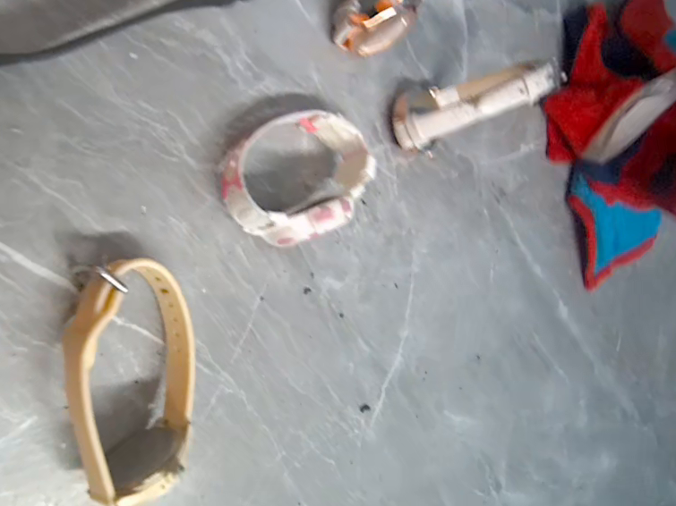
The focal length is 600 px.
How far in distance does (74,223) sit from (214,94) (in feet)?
0.25

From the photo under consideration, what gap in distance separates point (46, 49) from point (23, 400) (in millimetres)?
111

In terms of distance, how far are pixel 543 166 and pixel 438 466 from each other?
180mm

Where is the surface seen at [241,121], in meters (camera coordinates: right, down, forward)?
(-0.040, -0.050, 0.244)

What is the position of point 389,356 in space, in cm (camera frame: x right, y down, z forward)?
(2.1, 4.8, 31.9)

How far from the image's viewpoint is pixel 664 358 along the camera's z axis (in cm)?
55.4

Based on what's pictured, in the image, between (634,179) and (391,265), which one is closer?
(391,265)

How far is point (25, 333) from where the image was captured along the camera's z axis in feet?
0.59

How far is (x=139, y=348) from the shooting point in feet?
0.70

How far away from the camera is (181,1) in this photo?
198 mm

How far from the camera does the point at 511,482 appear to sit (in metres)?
0.41

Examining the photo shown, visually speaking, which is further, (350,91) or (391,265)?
(391,265)

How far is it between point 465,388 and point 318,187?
151 millimetres

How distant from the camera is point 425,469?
345mm

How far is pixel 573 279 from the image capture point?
0.45m

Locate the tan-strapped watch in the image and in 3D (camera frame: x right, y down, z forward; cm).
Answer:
[132, 382], at (-7.6, 4.6, 21.3)

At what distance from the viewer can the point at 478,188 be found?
1.206ft

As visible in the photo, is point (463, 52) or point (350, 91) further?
point (463, 52)
